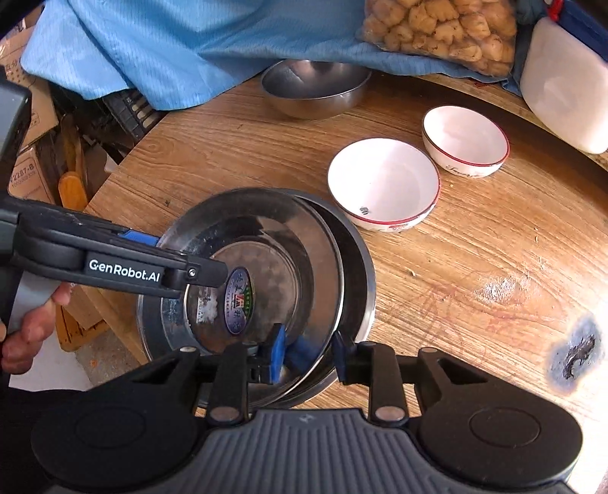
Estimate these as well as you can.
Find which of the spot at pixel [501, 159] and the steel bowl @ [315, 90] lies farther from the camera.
the steel bowl @ [315, 90]
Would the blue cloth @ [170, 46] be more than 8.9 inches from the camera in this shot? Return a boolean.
true
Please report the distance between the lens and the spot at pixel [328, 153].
approx. 10.6 inches
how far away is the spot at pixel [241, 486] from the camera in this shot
approx. 1.4 inches
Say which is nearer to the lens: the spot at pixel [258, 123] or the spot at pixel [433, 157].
the spot at pixel [433, 157]
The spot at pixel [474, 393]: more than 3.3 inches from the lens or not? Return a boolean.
false
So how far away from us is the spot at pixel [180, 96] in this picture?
approx. 13.1 inches
